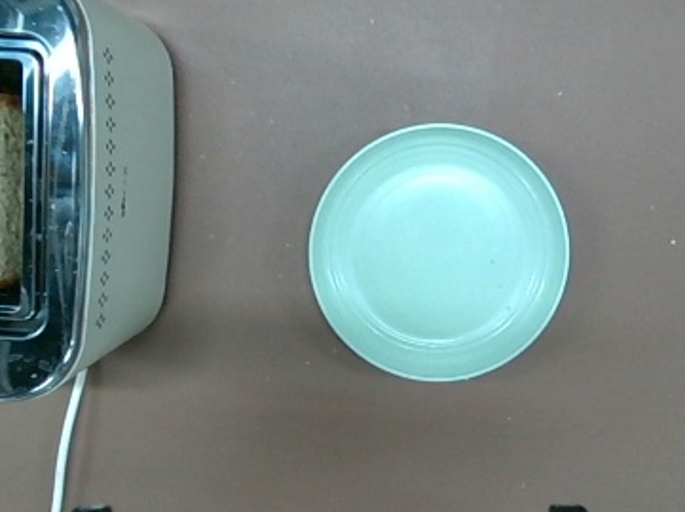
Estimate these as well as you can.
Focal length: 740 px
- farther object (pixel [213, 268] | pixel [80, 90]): Pixel [213, 268]
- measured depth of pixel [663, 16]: 55.1 centimeters
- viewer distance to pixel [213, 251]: 59.4 centimeters
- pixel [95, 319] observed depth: 43.6 centimeters
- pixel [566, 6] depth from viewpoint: 55.5 centimeters
